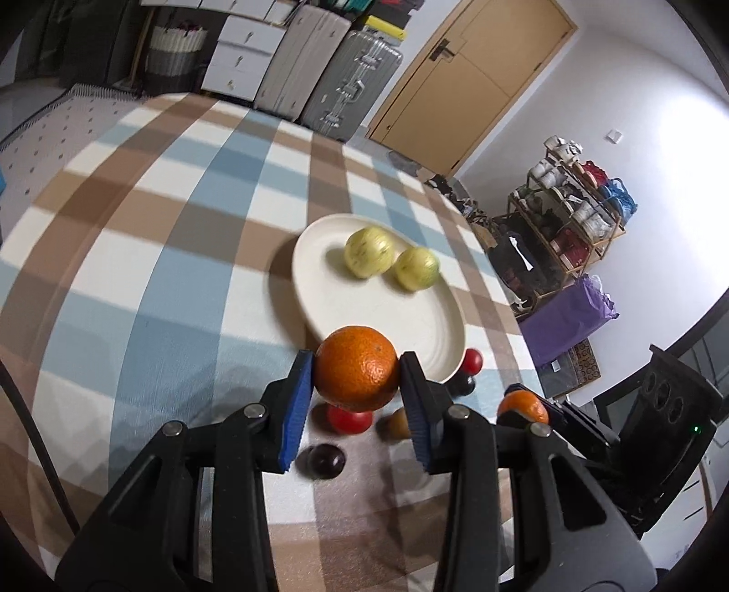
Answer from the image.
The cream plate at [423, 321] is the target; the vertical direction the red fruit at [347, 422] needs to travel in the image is up.
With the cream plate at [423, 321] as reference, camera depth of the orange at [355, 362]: closer.
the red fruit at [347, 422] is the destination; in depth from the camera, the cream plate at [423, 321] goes closer
